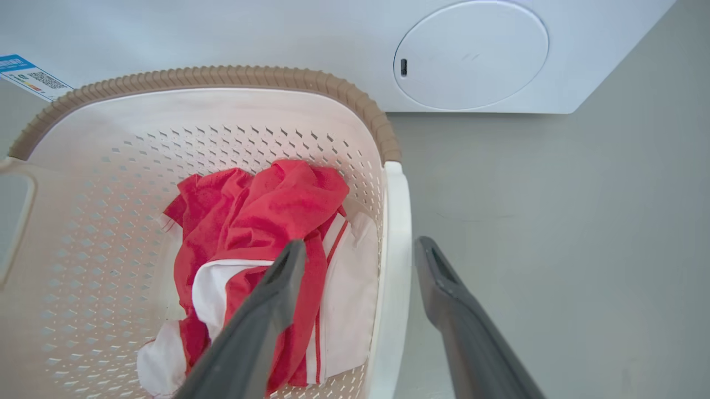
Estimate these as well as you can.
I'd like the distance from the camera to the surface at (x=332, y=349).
21.2 cm
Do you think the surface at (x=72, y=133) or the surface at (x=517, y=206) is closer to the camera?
The surface at (x=72, y=133)
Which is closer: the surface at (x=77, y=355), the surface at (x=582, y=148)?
The surface at (x=77, y=355)
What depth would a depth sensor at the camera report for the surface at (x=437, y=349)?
23.0 cm
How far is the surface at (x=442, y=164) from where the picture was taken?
26.5 cm
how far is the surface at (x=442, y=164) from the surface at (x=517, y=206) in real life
7.7 cm
